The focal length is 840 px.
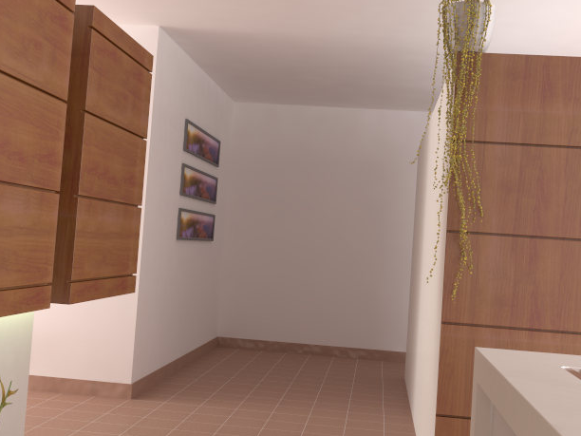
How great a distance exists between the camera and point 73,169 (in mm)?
3344

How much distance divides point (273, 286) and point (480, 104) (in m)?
5.06

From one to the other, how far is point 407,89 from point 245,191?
6.96 ft

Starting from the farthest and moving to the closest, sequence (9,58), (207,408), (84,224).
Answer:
1. (207,408)
2. (84,224)
3. (9,58)

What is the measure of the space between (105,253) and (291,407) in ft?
7.93

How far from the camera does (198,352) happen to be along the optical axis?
7.66 meters

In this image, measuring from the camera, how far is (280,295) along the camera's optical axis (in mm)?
8510

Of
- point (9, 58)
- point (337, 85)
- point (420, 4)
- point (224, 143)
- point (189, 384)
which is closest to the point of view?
point (9, 58)

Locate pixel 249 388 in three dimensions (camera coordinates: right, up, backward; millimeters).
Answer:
(-308, -1265, -6308)

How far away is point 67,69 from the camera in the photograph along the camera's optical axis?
3.13 meters

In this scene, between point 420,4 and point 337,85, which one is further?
point 337,85

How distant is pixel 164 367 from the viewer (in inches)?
253

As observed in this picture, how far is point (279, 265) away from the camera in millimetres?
8525

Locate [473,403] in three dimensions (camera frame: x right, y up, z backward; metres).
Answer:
(0.60, -0.61, -2.79)

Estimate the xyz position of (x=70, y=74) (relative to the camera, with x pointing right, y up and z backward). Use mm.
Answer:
(-882, 576, -3360)

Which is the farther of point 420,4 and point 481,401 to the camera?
point 420,4

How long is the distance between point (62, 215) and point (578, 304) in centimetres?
220

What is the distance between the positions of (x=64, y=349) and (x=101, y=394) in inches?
15.5

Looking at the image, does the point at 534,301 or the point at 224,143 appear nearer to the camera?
the point at 534,301

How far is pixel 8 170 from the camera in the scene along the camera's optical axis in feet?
8.83

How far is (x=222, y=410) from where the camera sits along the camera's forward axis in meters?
5.41

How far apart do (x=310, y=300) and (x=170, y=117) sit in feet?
9.95

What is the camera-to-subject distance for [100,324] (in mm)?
5621
